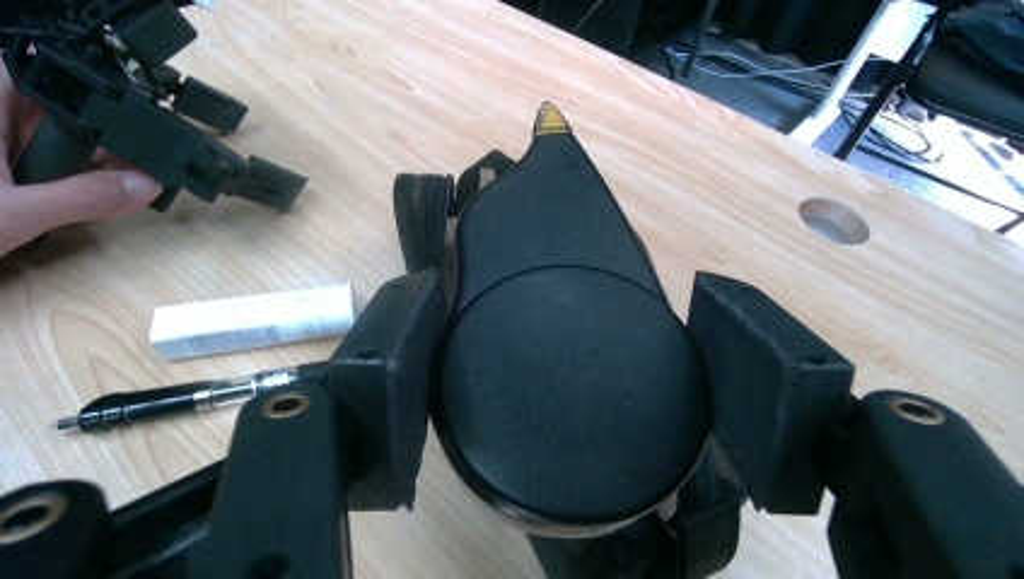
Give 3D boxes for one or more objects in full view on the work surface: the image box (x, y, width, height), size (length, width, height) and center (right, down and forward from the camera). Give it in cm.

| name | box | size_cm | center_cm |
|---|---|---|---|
| small white box | [150, 282, 205, 77] | [8.6, 2.0, 2.5] | [-11.9, 1.8, 24.8] |

